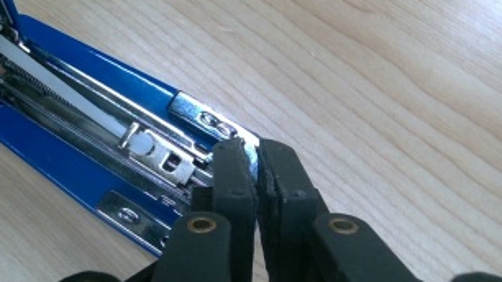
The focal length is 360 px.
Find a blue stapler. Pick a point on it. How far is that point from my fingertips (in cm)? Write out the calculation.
Where the fingertips would meet: pixel (250, 179), depth ≈ 11.2 cm
Blue stapler: pixel (114, 131), depth ≈ 11.1 cm
Forward = object depth − fingertip depth = 11.1 − 11.2 = -0.1 cm
Right of the fingertips ≈ -4.2 cm
Down from the fingertips ≈ -1.5 cm
Straight-line distance = √(forward² + right² + down²) = √((-0.1)² + (-4.2)² + (-1.5)²) = 4.5 cm
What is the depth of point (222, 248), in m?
0.063
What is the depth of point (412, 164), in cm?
14.0
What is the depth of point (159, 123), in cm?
11.7
